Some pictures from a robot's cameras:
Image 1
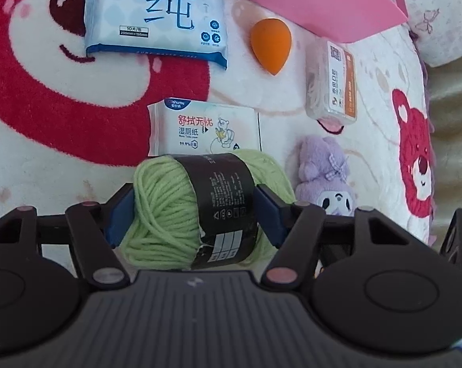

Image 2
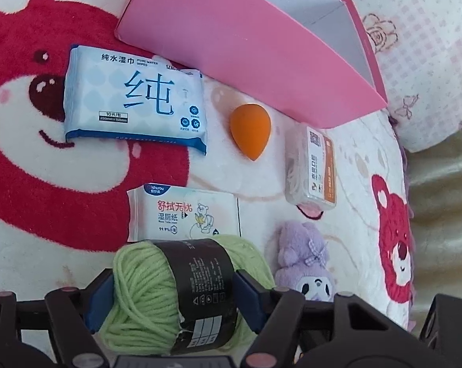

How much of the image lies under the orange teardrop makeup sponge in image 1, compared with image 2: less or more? More.
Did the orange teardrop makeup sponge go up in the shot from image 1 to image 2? No.
